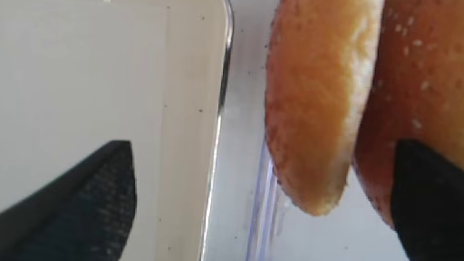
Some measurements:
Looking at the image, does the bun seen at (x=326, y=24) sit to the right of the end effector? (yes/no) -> yes
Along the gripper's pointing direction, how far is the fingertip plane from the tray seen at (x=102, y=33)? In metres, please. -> 0.091 metres
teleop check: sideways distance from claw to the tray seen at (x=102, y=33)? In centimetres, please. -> left 7.3 centimetres
